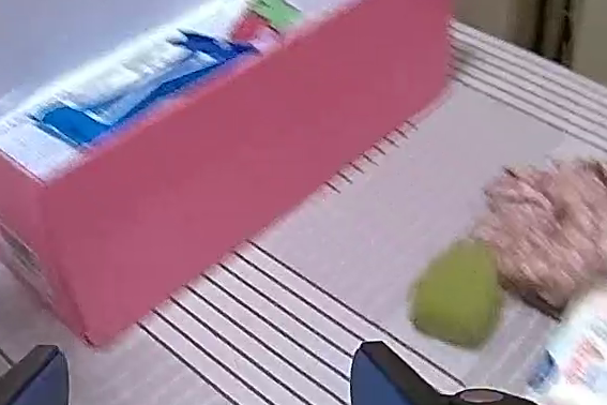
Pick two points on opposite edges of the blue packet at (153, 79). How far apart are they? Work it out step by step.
Real size ≈ 12.8 cm
Edge pixels: (52, 133), (226, 41)
Apparent size = √((226 - 52)² + (133 - 41)²) = 197 px
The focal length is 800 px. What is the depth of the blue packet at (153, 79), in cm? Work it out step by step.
Depth = focal length · real size / apparent size = 800 · 12.8 / 197 = 52.0 cm
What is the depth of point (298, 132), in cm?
40.1
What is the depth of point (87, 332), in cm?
36.4
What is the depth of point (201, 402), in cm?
34.6
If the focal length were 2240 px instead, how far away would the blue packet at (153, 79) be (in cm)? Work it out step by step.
Depth = focal length · real size / apparent size = 2240 · 12.8 / 197 = 145.5 cm
